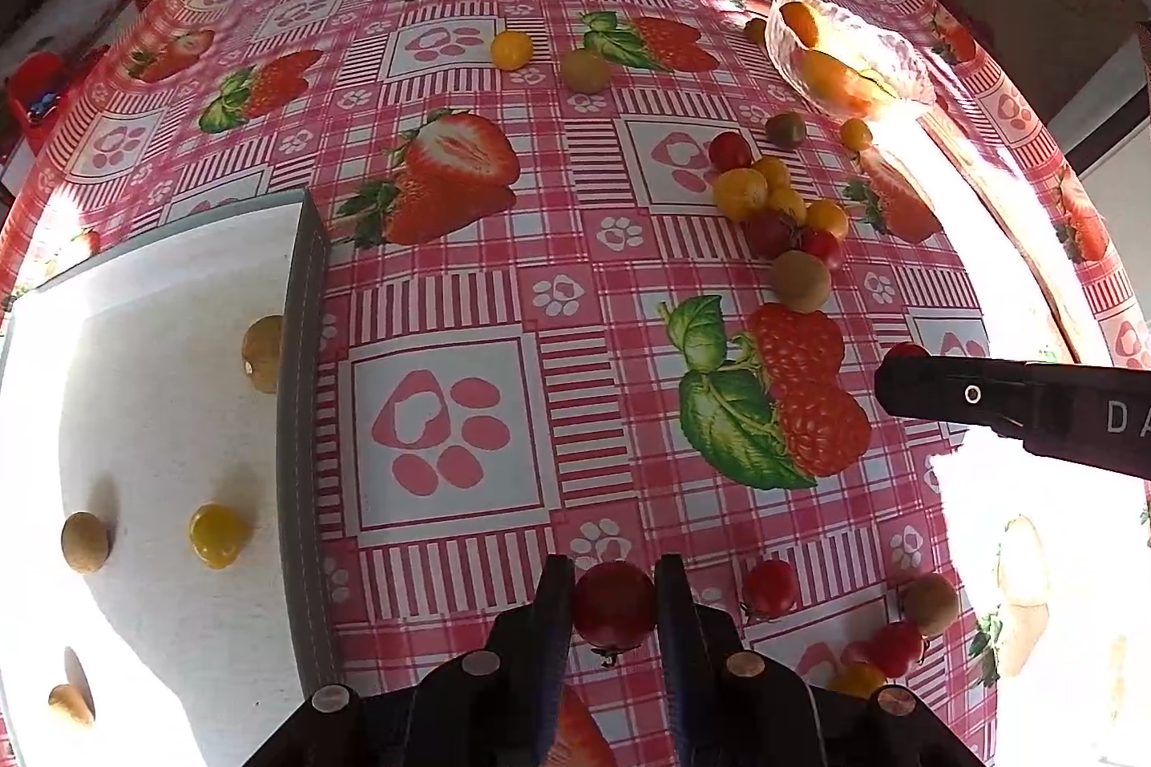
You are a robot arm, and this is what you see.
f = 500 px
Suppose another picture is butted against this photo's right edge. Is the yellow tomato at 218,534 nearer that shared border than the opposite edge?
no
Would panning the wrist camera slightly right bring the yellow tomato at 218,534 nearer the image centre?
no
